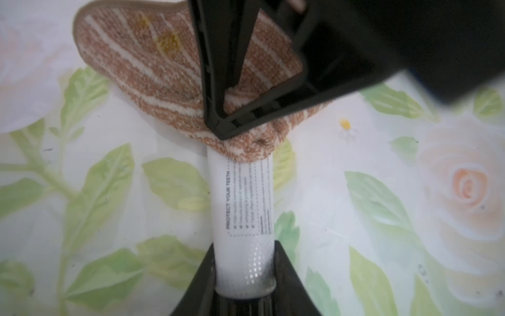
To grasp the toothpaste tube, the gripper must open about 3.1 centimeters.
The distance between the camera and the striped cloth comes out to 10.0 centimeters.
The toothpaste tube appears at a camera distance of 9.0 centimeters.
